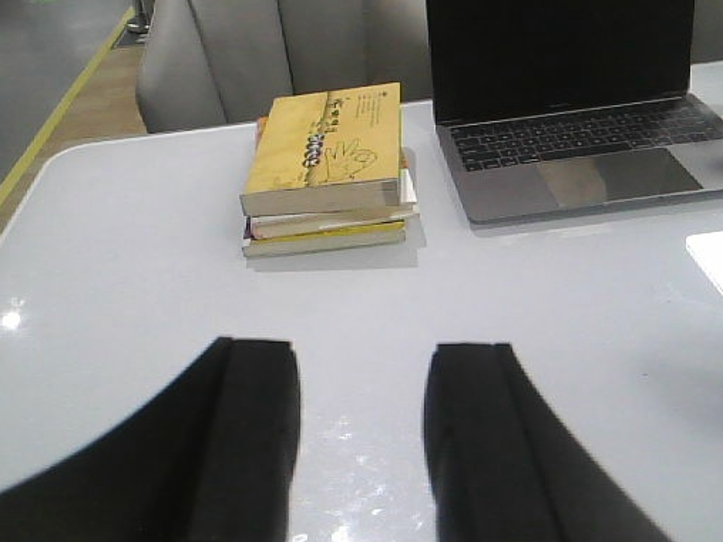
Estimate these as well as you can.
nearest to cam (the surface at (x=86, y=430)|the surface at (x=363, y=4)) - The surface at (x=86, y=430)
farther object (the surface at (x=692, y=201) | the surface at (x=463, y=374)) - The surface at (x=692, y=201)
distant one of the surface at (x=325, y=118), the surface at (x=382, y=329) - The surface at (x=325, y=118)
distance camera to the surface at (x=696, y=467) - 0.435 metres
